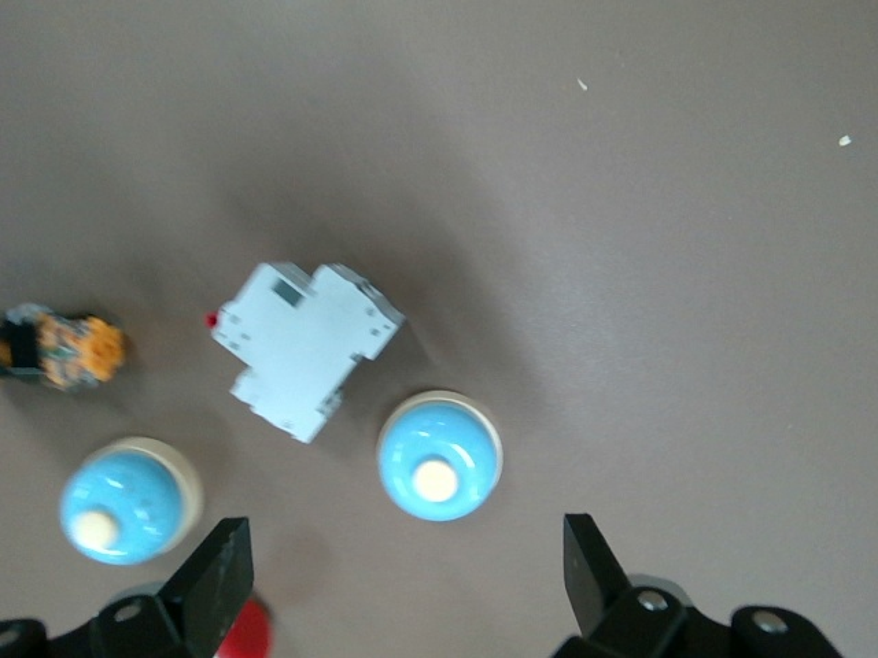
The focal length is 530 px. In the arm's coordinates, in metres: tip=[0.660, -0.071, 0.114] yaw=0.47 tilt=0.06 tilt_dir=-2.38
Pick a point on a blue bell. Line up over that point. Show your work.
Blue bell: pixel (439, 457)
Spot straight below the gripper: (427, 434)
Offset right in the image ≈ 0.006 m
Offset up in the image ≈ -0.010 m
Image right, in the arm's axes = (cos(yaw), sin(yaw)) = (cos(0.47), sin(0.47)) = (0.892, 0.453)
Image up, in the arm's axes = (-sin(yaw), cos(yaw)) = (-0.453, 0.892)
Move = offset right * image right + offset up * image up = 0.006 * (0.892, 0.453) + (-0.010) * (-0.453, 0.892) = (0.010, -0.006) m
Target = tip + move = (0.660, -0.071) + (0.010, -0.006) = (0.670, -0.077) m
Distance to move = sqrt(0.010^2 + (-0.006)^2) = 0.012 m
Lined up to begin with (within 0.02 m)? 0.012 < 0.02, so yes
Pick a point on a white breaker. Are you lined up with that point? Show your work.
White breaker: pixel (305, 347)
Spot straight below the gripper: (427, 434)
Offset right in the image ≈ -0.055 m
Offset up in the image ≈ 0.041 m
Image right, in the arm's axes = (cos(yaw), sin(yaw)) = (cos(0.47), sin(0.47)) = (0.892, 0.453)
Image up, in the arm's axes = (-sin(yaw), cos(yaw)) = (-0.453, 0.892)
Move = offset right * image right + offset up * image up = -0.055 * (0.892, 0.453) + 0.041 * (-0.453, 0.892) = (-0.068, 0.012) m
Target = tip + move = (0.660, -0.071) + (-0.068, 0.012) = (0.592, -0.059) m
Distance to move = sqrt((-0.068)^2 + 0.012^2) = 0.069 m
Lined up (within 0.02 m)? 0.069 >= 0.02, so no
